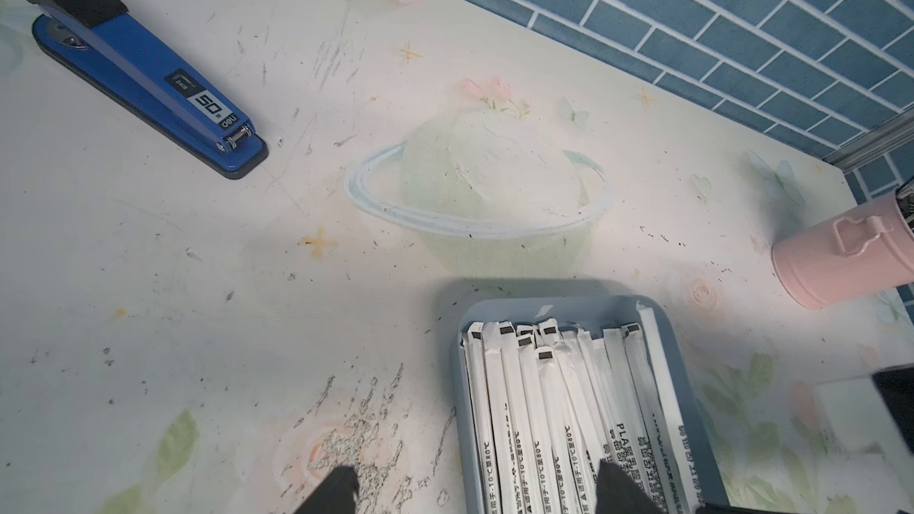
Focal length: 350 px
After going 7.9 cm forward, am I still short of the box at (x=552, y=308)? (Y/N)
Y

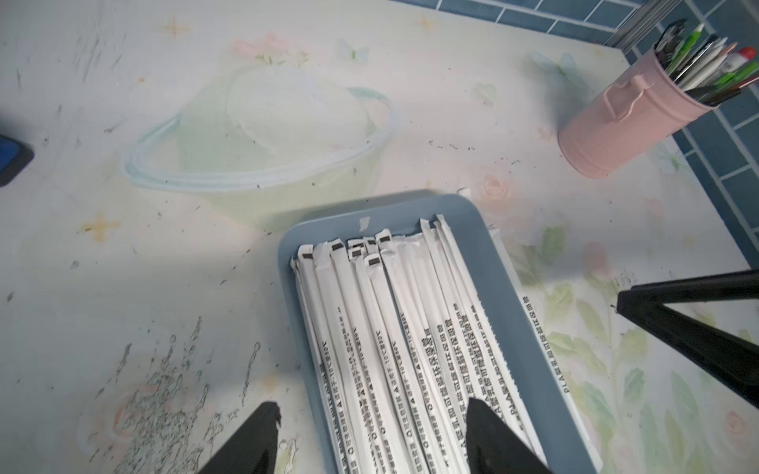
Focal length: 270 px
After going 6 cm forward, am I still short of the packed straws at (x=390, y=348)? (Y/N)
Y

